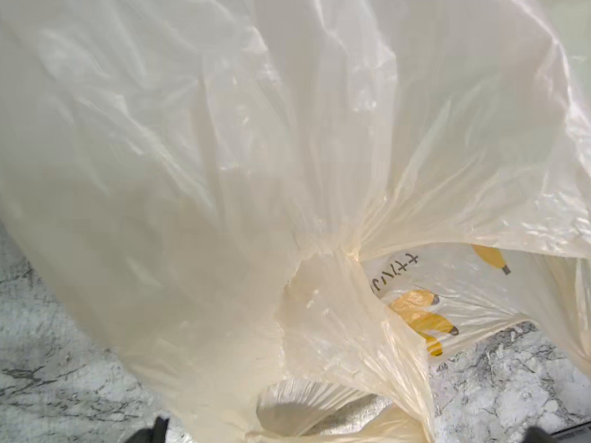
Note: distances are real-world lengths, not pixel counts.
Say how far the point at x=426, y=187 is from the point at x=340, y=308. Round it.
0.08 m
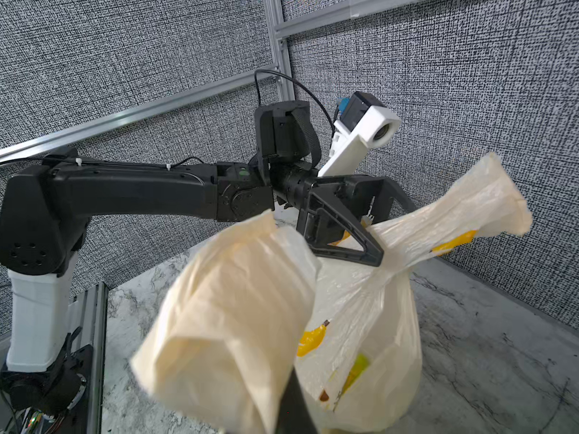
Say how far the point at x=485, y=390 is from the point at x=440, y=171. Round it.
0.35 m
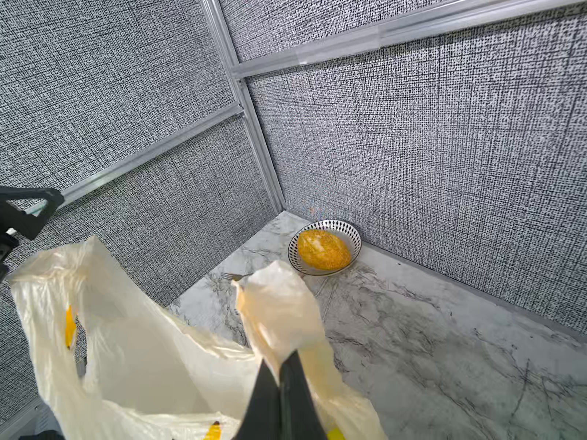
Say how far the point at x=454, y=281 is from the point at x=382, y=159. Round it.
0.30 m
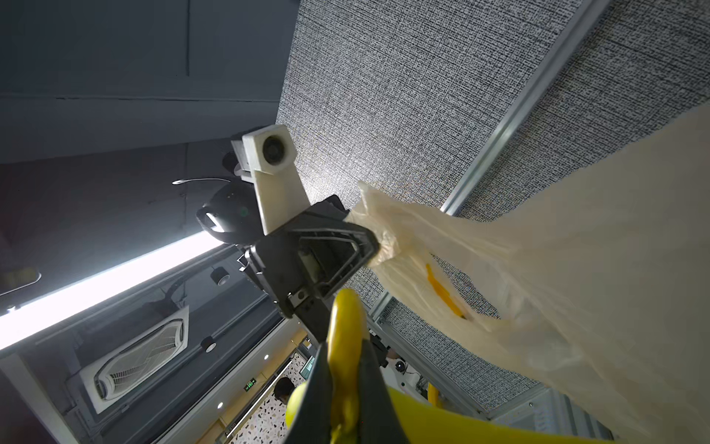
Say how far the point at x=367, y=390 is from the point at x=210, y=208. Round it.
0.25 m
